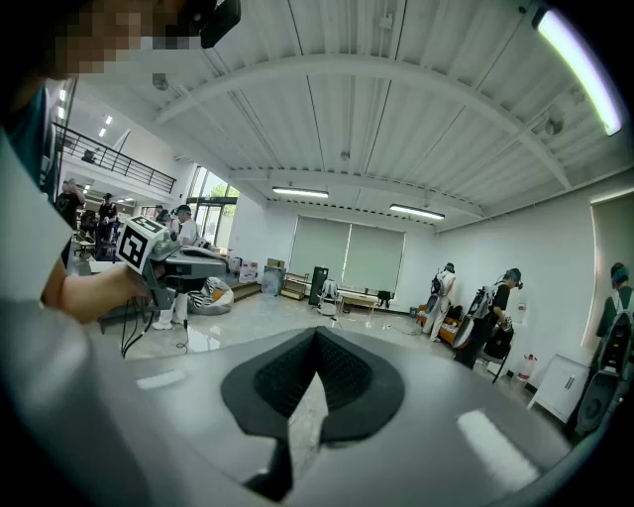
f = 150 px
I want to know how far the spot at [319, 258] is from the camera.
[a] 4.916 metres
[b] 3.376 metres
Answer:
[a]
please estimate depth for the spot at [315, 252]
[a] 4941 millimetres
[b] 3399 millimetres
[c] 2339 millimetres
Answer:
[a]
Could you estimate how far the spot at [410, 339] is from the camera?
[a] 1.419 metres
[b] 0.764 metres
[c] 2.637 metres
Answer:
[c]
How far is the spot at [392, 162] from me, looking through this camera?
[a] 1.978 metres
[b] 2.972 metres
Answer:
[a]
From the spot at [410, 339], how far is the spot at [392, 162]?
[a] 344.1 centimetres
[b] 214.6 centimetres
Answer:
[a]
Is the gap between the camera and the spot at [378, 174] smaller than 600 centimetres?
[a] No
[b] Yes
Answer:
[b]
